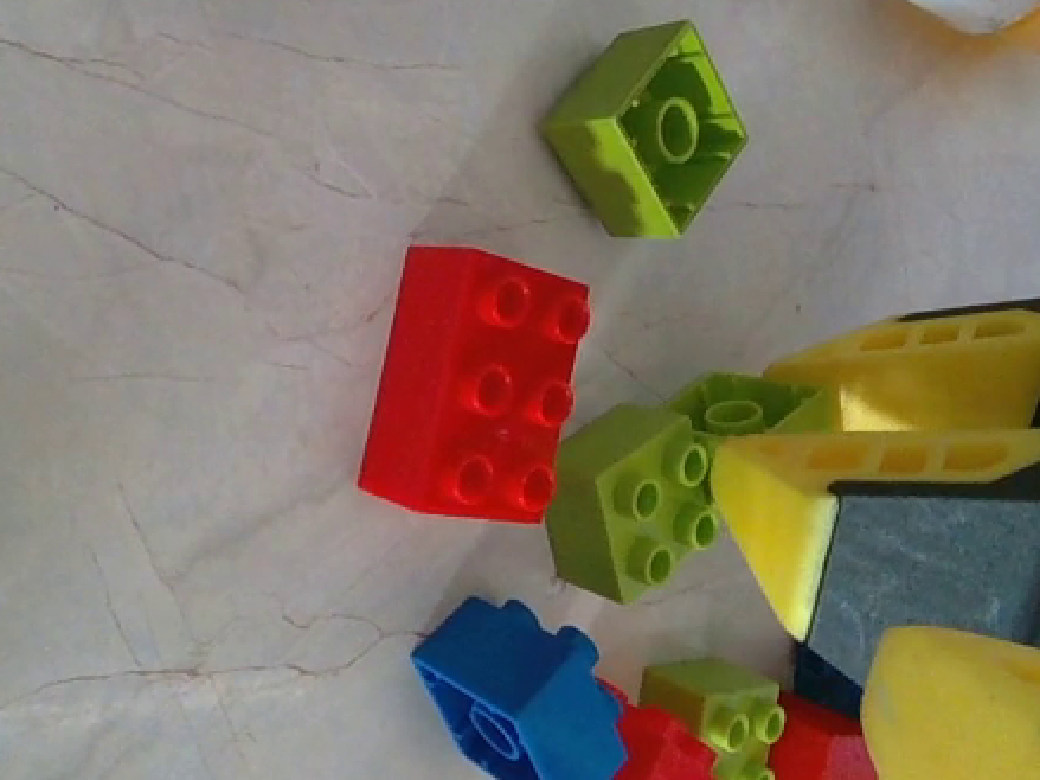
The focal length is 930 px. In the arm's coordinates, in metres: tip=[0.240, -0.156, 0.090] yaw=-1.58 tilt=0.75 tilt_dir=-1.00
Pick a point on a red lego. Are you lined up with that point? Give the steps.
Red lego: at (477, 385)
Going straight down, the gripper lands at: (120, 521)
Error right in the image ~ 0.055 m
Error up in the image ~ 0.020 m
Image right, in the arm's axes = (cos(yaw), sin(yaw)) = (cos(-1.58), sin(-1.58)) = (-0.009, -1.000)
Image up, in the arm's axes = (-sin(yaw), cos(yaw)) = (1.000, -0.009)
Move = error right * image right + error up * image up = 0.055 * (-0.009, -1.000) + 0.020 * (1.000, -0.009) = (0.020, -0.055) m
Target = tip + move = (0.240, -0.156) + (0.020, -0.055) = (0.260, -0.211) m
Length of the move = sqrt(0.020**2 + (-0.055)**2) = 0.059 m
Lined up (within 0.02 m)? 0.059 >= 0.02, so no
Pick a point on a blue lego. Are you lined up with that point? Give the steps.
Blue lego: at (512, 686)
Going straight down, the gripper lands at: (120, 521)
Error right in the image ~ 0.063 m
Error up in the image ~ -0.037 m
Image right, in the arm's axes = (cos(yaw), sin(yaw)) = (cos(-1.58), sin(-1.58)) = (-0.009, -1.000)
Image up, in the arm's axes = (-sin(yaw), cos(yaw)) = (1.000, -0.009)
Move = error right * image right + error up * image up = 0.063 * (-0.009, -1.000) + (-0.037) * (1.000, -0.009) = (-0.038, -0.063) m
Target = tip + move = (0.240, -0.156) + (-0.038, -0.063) = (0.202, -0.219) m
Length of the move = sqrt((-0.038)**2 + (-0.063)**2) = 0.074 m
Lined up (within 0.02 m)? 0.074 >= 0.02, so no
